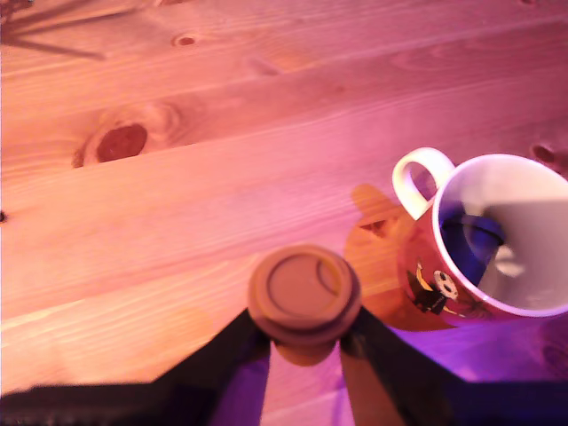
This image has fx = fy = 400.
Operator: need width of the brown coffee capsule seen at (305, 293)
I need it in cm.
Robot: The brown coffee capsule seen at (305, 293): about 3.0 cm.
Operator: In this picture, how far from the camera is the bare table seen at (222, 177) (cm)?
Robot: About 28.4 cm from the camera.
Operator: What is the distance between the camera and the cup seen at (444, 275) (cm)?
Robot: 19.3 cm or so.
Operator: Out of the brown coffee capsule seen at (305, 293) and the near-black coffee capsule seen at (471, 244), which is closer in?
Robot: The brown coffee capsule, I think.
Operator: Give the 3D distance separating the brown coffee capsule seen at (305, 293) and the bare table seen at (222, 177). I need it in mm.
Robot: Roughly 193 mm in a straight line.
